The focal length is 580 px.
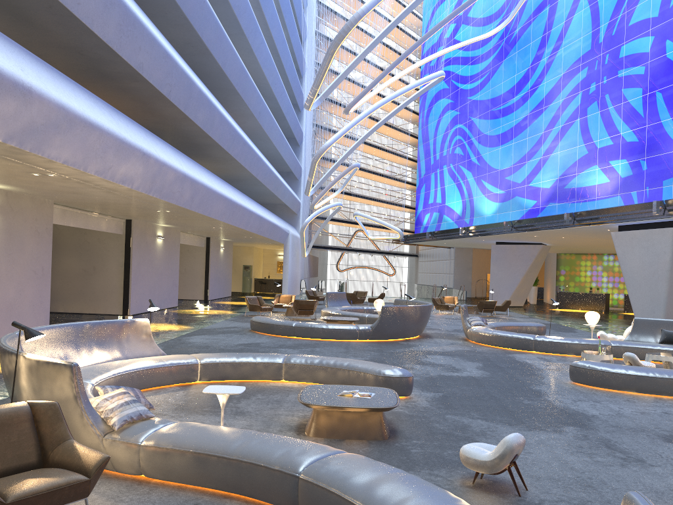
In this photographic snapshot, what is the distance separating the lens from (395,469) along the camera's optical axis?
432 cm

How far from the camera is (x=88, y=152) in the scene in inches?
398

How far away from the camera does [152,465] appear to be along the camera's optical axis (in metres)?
4.91

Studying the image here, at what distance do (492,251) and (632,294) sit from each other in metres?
14.1

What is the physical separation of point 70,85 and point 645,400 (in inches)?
420

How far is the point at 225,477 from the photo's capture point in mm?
4688

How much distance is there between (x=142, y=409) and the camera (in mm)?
5335

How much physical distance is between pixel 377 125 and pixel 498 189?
8069 mm

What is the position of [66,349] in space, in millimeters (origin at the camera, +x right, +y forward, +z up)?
(-3734, 8042, -1064)

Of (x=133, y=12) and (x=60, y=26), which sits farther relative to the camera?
(x=60, y=26)

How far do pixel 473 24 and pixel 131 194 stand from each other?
31153mm

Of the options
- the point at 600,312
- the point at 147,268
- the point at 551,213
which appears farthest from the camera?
the point at 600,312

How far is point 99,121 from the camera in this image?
398 inches

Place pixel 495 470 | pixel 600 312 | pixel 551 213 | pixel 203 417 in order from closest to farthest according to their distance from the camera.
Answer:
1. pixel 495 470
2. pixel 203 417
3. pixel 551 213
4. pixel 600 312

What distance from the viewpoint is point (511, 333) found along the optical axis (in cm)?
1502

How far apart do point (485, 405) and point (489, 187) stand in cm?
2836

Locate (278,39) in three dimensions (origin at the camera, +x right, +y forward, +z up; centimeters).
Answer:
(-305, 3093, 1234)

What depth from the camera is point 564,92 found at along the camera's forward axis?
2827cm

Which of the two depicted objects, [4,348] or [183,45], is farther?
[183,45]

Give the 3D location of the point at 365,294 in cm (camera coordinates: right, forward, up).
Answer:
(167, 3318, -128)

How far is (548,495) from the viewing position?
502cm

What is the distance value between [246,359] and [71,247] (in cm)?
1416
